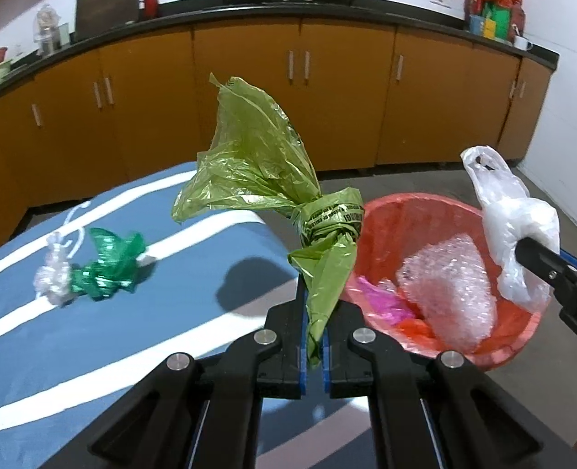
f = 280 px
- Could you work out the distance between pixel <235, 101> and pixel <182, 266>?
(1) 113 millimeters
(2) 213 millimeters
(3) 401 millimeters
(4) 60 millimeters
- (2)
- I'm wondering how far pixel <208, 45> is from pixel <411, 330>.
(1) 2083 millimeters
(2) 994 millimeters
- (2)
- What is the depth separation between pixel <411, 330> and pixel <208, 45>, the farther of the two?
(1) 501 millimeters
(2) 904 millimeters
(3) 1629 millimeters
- (1)
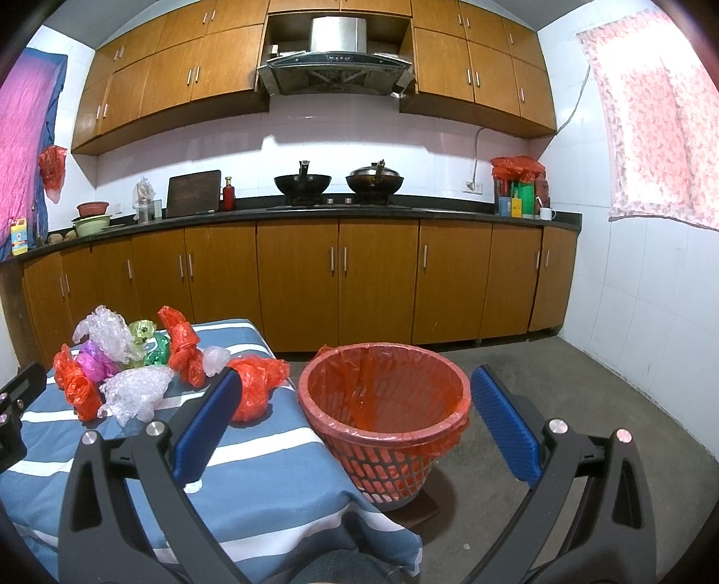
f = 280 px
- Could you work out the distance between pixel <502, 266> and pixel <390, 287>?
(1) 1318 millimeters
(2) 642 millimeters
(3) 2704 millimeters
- (2)
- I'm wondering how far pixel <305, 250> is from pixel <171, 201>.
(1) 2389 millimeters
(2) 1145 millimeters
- (2)
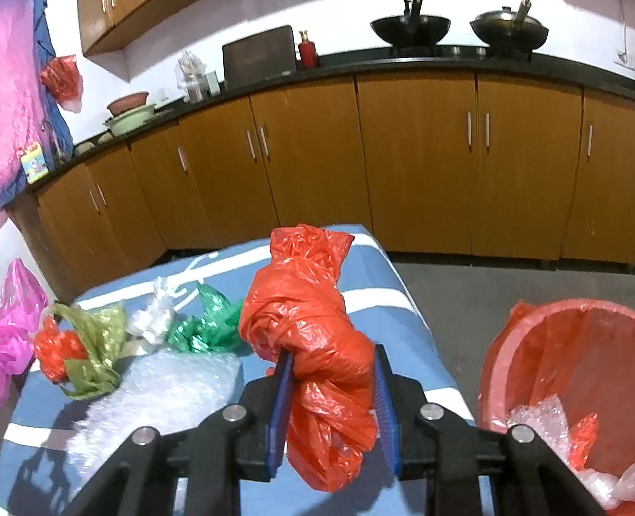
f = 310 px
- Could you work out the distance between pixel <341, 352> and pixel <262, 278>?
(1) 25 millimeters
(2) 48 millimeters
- (2)
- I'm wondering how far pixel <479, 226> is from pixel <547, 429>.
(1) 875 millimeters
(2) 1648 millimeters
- (1)
